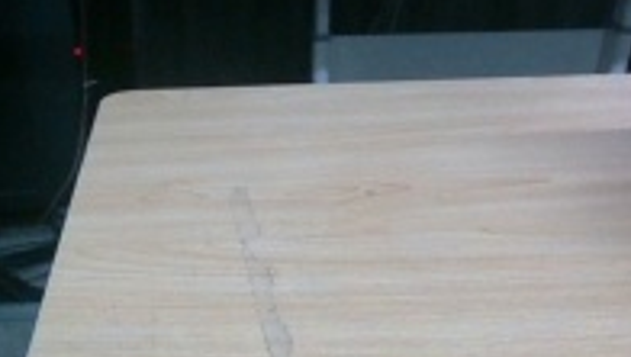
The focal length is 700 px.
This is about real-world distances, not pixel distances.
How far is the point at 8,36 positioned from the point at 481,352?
1258 mm

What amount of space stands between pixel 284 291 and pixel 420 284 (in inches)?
1.98

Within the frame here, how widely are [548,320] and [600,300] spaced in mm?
26

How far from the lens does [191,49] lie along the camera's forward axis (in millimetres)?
1380

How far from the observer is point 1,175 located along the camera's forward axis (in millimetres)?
1363

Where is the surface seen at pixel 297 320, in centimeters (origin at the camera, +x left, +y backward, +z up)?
(0.6, -23.9, -4.9)

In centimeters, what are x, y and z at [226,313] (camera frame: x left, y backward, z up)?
(3.1, -24.1, -4.7)

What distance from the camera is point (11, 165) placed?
1361mm

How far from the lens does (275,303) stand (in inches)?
9.75

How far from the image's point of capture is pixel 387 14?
1.433 meters

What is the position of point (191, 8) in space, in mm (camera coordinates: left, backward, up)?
(239, -1347, 323)

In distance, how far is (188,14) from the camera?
135.1cm

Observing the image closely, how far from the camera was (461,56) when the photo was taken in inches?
55.56

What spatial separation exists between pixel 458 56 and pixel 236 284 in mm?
1223

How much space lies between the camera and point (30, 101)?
132.6cm

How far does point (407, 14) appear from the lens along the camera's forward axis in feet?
4.734
